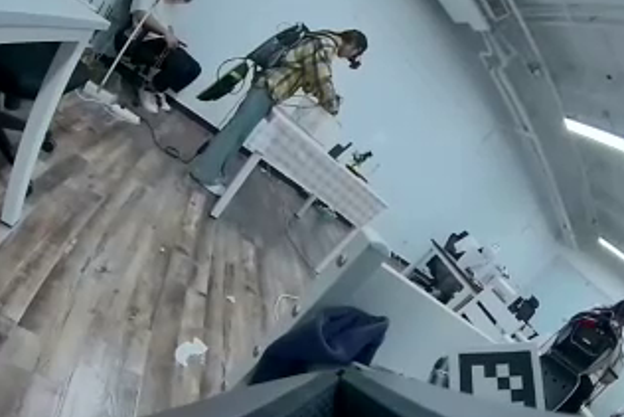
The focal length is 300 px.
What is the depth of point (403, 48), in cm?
304.2
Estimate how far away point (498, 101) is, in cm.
371.9
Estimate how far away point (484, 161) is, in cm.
414.2
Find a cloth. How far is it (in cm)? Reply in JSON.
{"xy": [344, 334], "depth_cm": 23.9}
